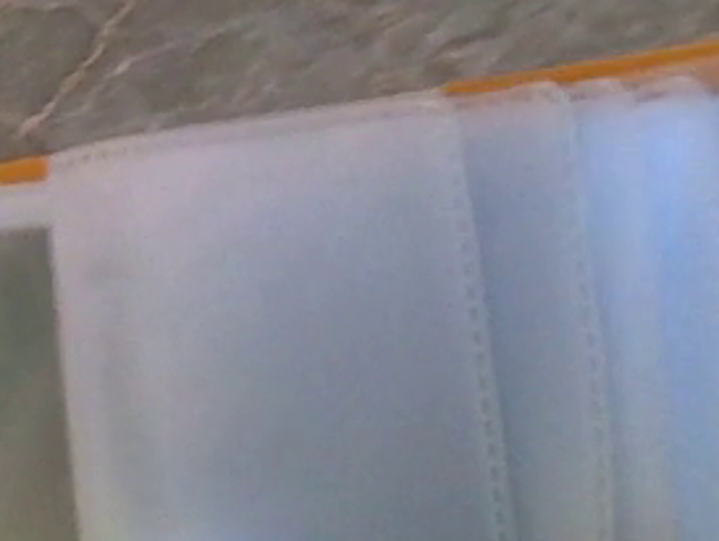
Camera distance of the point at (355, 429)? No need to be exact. 95 millimeters
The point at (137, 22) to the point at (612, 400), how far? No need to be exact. 70 millimeters
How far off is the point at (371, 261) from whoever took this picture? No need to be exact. 94 millimeters
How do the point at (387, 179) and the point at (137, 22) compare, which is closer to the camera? The point at (387, 179)
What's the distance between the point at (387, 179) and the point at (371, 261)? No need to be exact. 8 millimeters
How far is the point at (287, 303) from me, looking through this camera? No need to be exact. 97 millimeters
